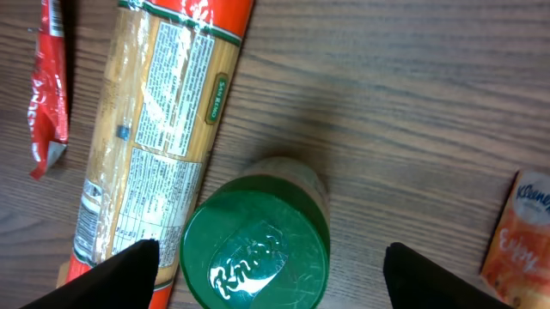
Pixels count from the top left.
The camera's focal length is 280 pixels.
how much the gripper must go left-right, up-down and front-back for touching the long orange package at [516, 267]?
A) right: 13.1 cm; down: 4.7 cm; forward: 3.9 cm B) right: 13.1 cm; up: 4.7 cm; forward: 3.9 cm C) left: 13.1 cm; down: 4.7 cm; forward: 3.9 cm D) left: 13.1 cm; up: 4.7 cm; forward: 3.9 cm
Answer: A)
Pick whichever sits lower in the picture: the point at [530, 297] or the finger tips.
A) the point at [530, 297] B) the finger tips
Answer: A)
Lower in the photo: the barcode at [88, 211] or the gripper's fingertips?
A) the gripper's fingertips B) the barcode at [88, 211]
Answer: A)
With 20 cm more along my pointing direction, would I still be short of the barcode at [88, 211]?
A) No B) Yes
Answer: A)
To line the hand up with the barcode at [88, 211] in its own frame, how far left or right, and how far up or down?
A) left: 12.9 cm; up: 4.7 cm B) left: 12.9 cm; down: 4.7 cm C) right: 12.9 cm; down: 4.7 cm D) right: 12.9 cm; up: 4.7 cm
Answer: B)
